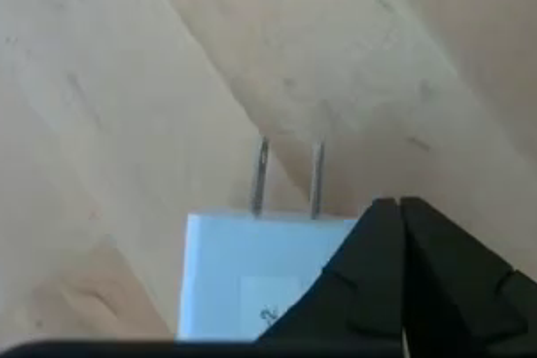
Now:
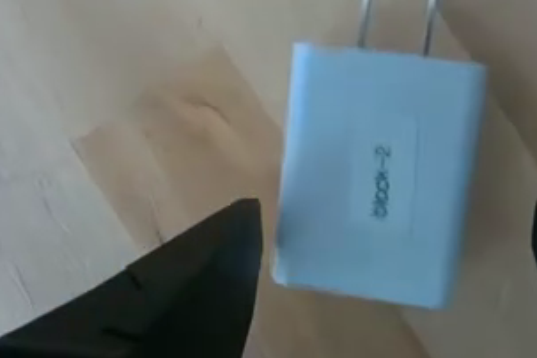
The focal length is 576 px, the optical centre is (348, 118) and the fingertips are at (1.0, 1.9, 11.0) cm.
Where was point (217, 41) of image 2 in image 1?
[106, 232]
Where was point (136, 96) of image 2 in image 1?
[29, 289]
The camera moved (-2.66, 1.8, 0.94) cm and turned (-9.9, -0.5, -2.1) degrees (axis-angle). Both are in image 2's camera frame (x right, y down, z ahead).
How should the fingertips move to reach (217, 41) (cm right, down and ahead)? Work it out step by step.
Match in image 1: (106, 232)
Lens distortion: small
Corrected for the turn = (106, 232) rotated by (9.9, 0.5, 2.1) degrees = (114, 122)
Disparity in x = 114 − 217 = -103 px
Pixels from centre = 114 − 348 = -234 px
Depth = (focal length × move right − pixels from centre × move ahead) ÷ disparity = (576 × (-2.66) − (-234) × 0.94) ÷ (-103) = (-1532.16 − (-219.96)) ÷ (-103) = -1312.2 ÷ (-103) = 12.7 cm
Right of the camera = (x − centre x) × depth ÷ focal length = (217 − 348) × 12.7 ÷ 576 = -2.9 cm
Down from the camera = (y − centre y) × depth ÷ focal length = (41 − 118) × 12.7 ÷ 576 = -1.7 cm
From the fingertips = (right, down, depth) − fingertips = (-2.9, -1.7, 12.7) − (1.0, 1.9, 11.0) = (-3.9, -3.6, 1.7) cm
Is that point where the fingertips would close? no
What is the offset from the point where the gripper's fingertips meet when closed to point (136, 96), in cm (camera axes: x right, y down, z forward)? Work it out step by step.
Match in image 1: (29, 289)
Lens distortion: small
Corrected for the turn = (29, 289) rotated by (9.9, 0.5, 2.1) degrees = (42, 173)
Disparity in x = 42 − 136 = -94 px
Pixels from centre = 42 − 348 = -306 px
Depth = (focal length × move right − pixels from centre × move ahead) ÷ disparity = (576 × (-2.66) − (-306) × 0.94) ÷ (-94) = (-1532.16 − (-287.64)) ÷ (-94) = -1244.52 ÷ (-94) = 13.2 cm
Right of the camera = (x − centre x) × depth ÷ focal length = (136 − 348) × 13.2 ÷ 576 = -4.9 cm
Down from the camera = (y − centre y) × depth ÷ focal length = (96 − 118) × 13.2 ÷ 576 = -0.5 cm
From the fingertips = (right, down, depth) − fingertips = (-4.9, -0.5, 13.2) − (1.0, 1.9, 11.0) = (-5.9, -2.4, 2.2) cm
Is that point where the fingertips would close? no
